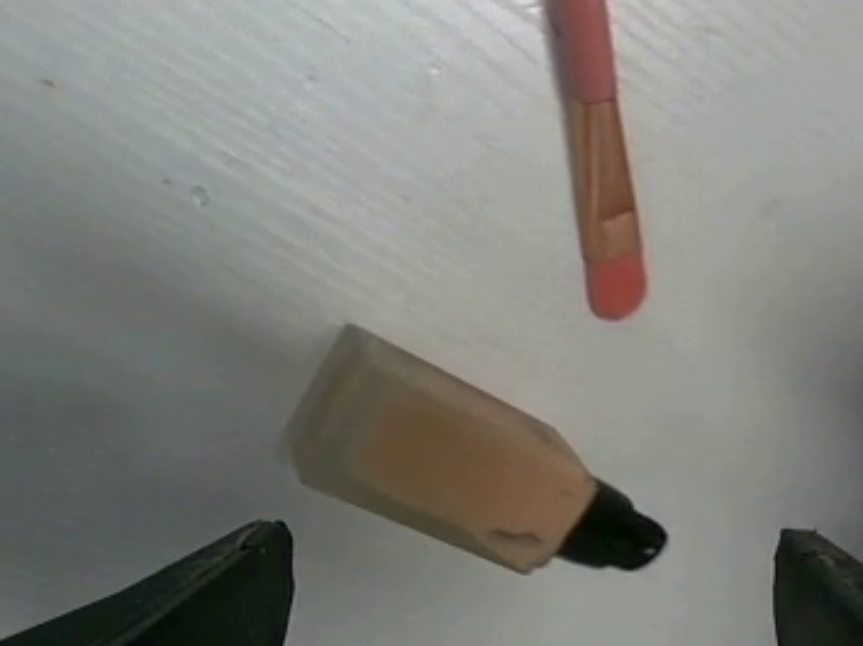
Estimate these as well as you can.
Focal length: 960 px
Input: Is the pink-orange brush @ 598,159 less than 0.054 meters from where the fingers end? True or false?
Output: False.
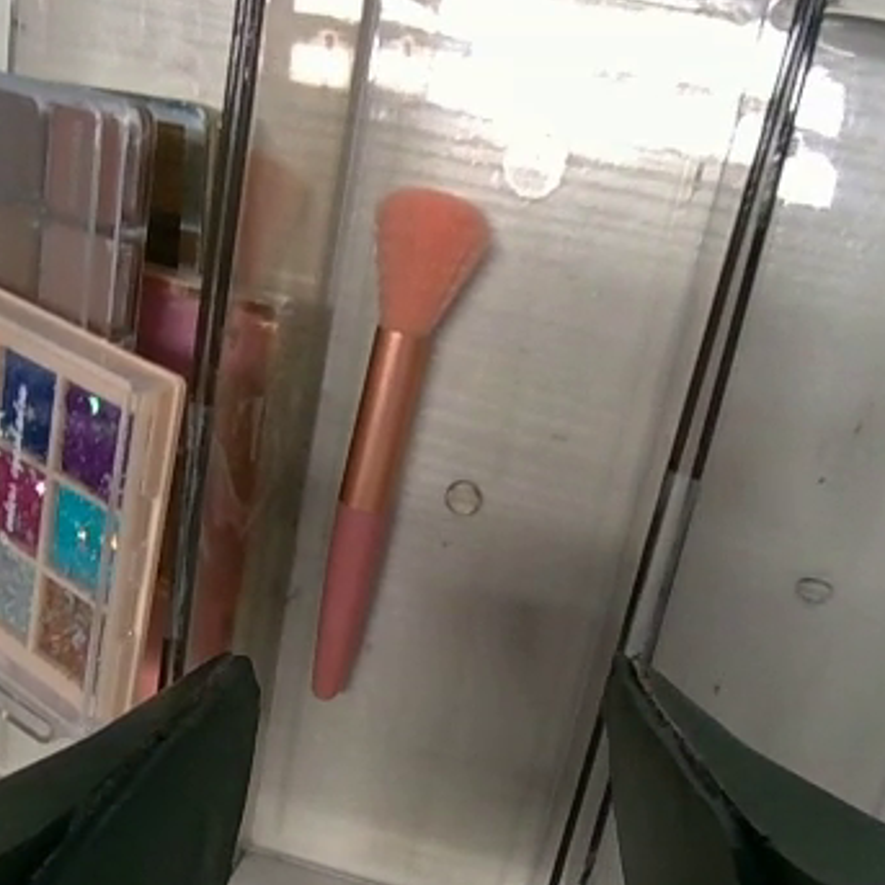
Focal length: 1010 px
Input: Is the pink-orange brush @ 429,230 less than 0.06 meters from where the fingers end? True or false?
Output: False.
